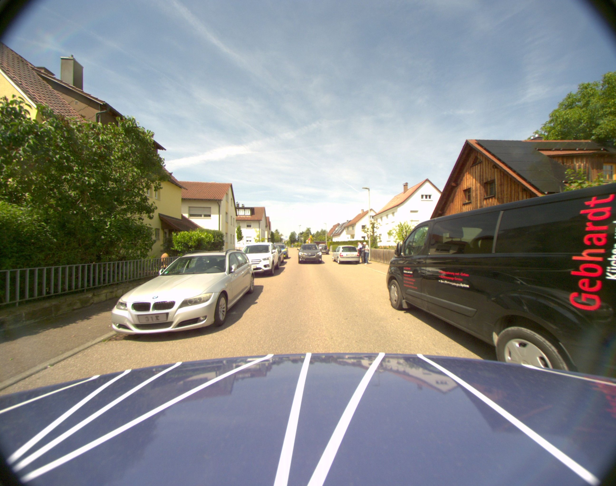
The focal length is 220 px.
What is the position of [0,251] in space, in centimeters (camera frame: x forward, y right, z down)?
(388, -553, 11)

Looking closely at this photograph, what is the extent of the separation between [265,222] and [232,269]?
4615cm

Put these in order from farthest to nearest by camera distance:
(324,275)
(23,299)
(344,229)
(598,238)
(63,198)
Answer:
(344,229) → (324,275) → (63,198) → (23,299) → (598,238)

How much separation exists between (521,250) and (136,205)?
34.5ft

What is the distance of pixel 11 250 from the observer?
4079mm

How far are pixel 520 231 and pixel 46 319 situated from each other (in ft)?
26.2

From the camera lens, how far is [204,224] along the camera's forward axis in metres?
24.5

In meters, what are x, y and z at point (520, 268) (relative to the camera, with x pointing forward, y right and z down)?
(2.15, 2.10, 0.22)

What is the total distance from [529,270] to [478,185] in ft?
62.2

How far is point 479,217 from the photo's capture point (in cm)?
1674

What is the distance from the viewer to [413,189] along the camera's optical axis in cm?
3389

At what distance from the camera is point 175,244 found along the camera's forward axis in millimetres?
11018

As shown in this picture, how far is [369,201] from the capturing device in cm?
1823

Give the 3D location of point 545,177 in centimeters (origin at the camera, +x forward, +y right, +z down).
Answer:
(1291, 1408, -403)

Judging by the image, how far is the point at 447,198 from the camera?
19824 millimetres

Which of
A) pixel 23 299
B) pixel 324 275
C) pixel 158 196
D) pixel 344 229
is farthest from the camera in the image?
pixel 344 229

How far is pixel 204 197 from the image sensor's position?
80.4ft

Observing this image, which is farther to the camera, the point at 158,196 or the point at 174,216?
the point at 174,216

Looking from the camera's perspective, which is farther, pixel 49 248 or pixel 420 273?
pixel 49 248

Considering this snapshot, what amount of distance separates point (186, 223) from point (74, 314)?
50.2 feet

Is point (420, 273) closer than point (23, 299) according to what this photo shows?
Yes

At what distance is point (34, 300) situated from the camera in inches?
185

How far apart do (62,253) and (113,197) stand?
180 centimetres
